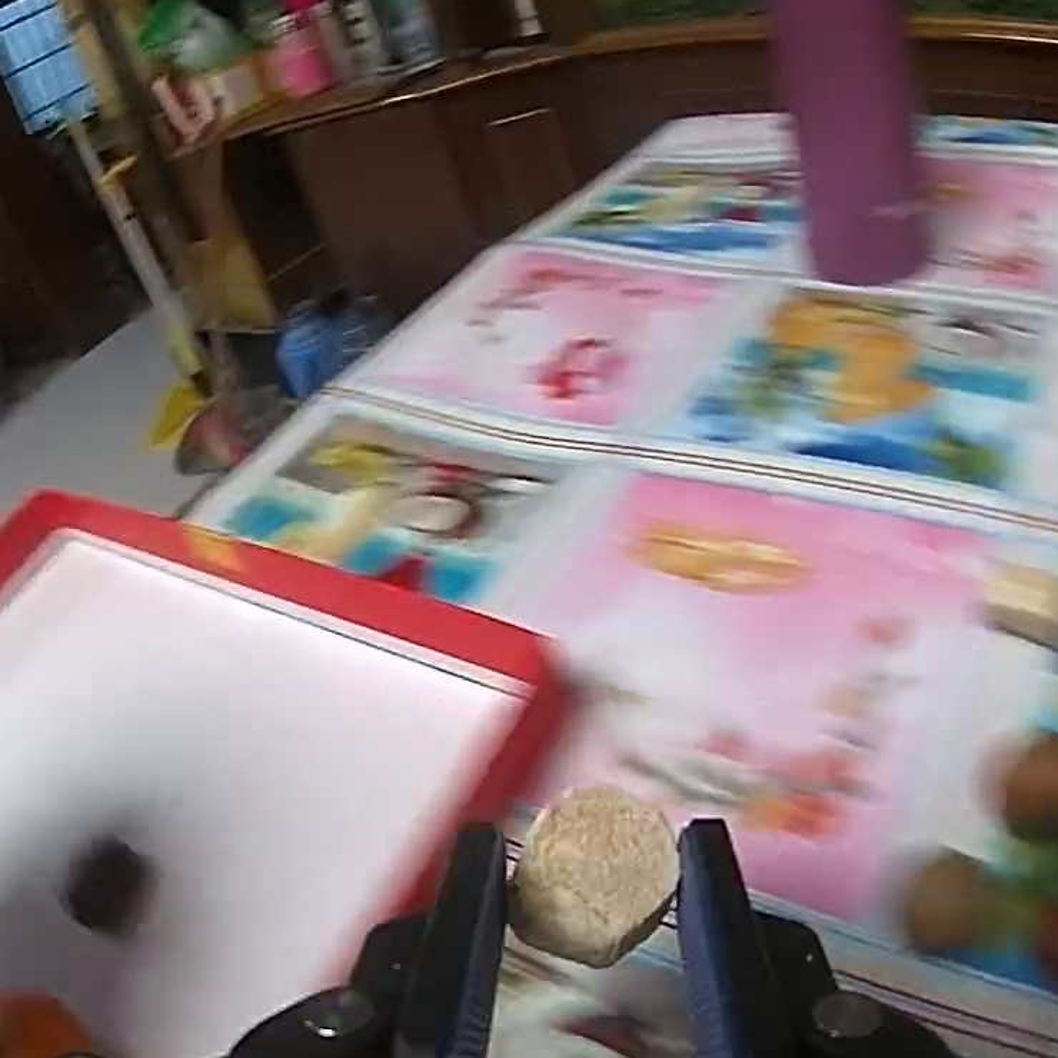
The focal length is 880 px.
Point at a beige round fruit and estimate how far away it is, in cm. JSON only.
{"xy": [596, 877], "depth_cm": 11.7}
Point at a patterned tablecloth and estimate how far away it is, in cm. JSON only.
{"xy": [882, 605], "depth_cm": 23.2}
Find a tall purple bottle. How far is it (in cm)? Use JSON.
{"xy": [847, 33], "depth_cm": 28.1}
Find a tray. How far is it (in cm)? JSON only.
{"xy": [253, 584], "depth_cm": 27.3}
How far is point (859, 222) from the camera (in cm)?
34.2
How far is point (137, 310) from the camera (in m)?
3.373
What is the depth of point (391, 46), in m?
1.406
